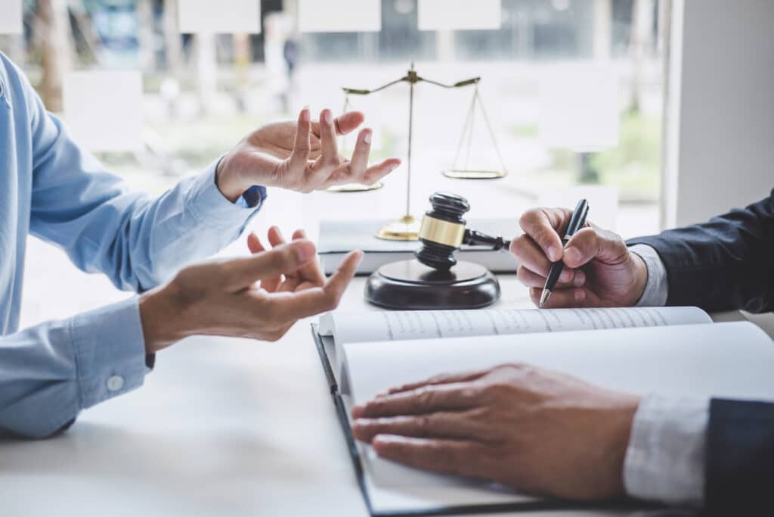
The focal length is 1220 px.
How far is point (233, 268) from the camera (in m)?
0.786
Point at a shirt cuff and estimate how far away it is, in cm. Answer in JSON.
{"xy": [109, 351], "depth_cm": 82.4}
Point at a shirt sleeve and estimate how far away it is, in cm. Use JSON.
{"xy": [123, 212], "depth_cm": 113.3}
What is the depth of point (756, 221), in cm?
107.9
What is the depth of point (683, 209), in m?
1.396
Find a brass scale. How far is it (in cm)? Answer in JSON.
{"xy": [455, 171], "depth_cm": 125.9}
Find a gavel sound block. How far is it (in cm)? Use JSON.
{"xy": [438, 265], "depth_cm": 105.4}
